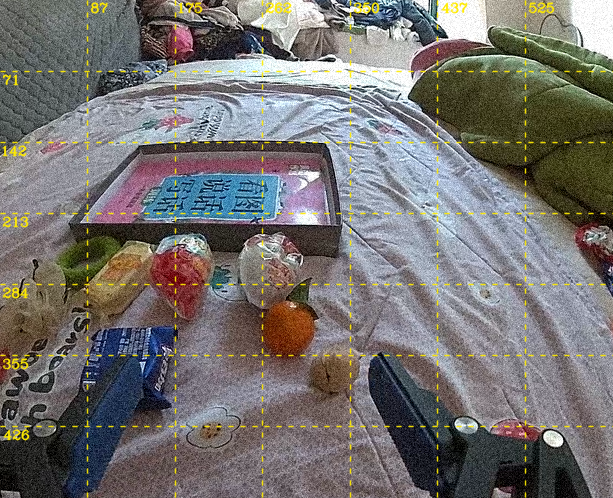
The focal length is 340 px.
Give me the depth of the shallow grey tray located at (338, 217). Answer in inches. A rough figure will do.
13
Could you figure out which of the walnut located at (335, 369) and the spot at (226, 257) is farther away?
spot at (226, 257)
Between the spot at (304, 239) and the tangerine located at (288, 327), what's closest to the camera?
tangerine located at (288, 327)
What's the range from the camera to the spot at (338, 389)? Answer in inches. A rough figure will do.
8
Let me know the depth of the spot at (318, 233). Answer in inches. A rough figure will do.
13
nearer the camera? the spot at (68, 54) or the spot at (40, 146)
spot at (40, 146)
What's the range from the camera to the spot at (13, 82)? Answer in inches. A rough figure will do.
25
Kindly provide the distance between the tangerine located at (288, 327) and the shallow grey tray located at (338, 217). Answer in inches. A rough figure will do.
6
